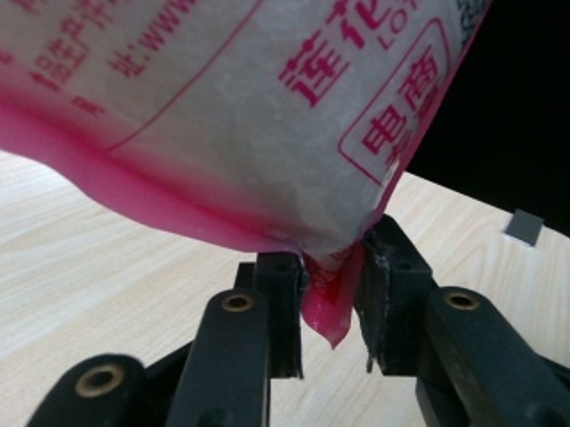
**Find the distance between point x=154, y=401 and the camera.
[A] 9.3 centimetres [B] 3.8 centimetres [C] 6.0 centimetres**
[C] 6.0 centimetres

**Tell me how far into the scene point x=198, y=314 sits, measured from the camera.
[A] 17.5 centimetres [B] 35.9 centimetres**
[A] 17.5 centimetres

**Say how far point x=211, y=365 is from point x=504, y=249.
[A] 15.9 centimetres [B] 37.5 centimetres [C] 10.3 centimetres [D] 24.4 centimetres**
[D] 24.4 centimetres

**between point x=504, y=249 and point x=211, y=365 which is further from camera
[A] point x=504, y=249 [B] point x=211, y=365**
[A] point x=504, y=249

